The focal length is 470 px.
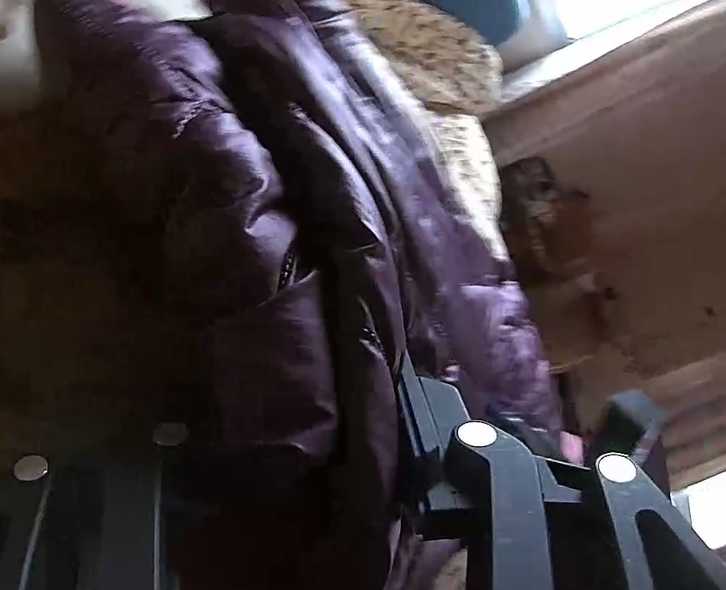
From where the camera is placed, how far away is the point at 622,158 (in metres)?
2.013

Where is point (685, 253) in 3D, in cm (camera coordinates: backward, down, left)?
(-243.7, -18.0, -202.9)

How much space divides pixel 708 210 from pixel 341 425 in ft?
9.675

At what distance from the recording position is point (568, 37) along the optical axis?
4.990 ft

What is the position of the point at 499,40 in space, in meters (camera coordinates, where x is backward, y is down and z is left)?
(-1.242, -0.759, -0.434)

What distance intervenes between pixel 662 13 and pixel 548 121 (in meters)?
0.674

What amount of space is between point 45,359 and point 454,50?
1321 millimetres

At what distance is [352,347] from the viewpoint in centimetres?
9.9

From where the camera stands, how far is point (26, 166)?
0.363ft

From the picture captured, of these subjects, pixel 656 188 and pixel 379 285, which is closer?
pixel 379 285

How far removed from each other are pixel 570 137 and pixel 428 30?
2.881 ft

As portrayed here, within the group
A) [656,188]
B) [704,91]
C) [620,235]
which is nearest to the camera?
[704,91]

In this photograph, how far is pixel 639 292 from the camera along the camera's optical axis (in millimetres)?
2640

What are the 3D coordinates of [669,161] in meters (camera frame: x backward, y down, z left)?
(-1.915, -0.600, -1.544)

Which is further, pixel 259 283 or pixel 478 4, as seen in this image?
pixel 478 4

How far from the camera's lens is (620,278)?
2.720m

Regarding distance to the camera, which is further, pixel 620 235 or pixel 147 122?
pixel 620 235

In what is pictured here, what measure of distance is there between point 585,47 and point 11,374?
1.850 metres

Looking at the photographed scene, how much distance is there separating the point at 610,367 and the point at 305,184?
298.2 centimetres

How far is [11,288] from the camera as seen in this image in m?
0.101

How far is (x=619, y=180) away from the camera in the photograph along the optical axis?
2.151m

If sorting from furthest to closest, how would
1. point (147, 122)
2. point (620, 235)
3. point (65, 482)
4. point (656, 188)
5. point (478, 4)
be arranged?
1. point (620, 235)
2. point (656, 188)
3. point (478, 4)
4. point (147, 122)
5. point (65, 482)

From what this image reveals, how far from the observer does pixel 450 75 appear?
1205 millimetres
